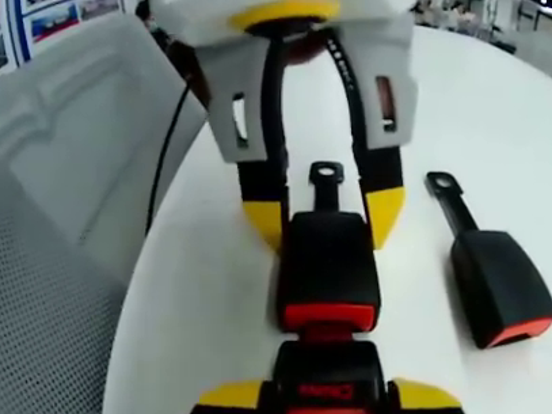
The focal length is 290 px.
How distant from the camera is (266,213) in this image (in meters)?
0.157

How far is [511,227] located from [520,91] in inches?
21.50

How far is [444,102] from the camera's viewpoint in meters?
0.352

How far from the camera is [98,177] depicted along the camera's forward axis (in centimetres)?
22.4

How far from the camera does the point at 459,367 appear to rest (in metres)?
0.110

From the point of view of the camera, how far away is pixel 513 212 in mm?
184

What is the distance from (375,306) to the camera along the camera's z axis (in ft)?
0.390

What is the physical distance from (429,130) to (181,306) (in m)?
0.300

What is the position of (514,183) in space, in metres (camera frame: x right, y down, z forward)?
(0.230, -0.035, 0.211)

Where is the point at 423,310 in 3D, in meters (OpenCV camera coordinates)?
(0.083, 0.057, 0.139)

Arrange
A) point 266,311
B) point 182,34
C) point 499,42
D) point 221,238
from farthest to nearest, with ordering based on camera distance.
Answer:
point 499,42, point 221,238, point 266,311, point 182,34

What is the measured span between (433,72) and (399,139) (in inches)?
19.42

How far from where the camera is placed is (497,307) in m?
0.105

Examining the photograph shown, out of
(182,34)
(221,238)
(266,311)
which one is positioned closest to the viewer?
(182,34)

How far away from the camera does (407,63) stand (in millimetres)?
106

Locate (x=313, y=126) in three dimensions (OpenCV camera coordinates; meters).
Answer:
(0.039, -0.089, 0.306)

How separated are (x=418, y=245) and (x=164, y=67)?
1.121 ft

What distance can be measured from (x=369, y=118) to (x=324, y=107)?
0.236 metres

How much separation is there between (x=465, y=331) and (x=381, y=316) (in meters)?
0.052

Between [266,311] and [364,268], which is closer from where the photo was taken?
[364,268]

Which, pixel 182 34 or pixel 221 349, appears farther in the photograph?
pixel 221 349

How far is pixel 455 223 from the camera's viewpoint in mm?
175

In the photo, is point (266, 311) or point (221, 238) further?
point (221, 238)
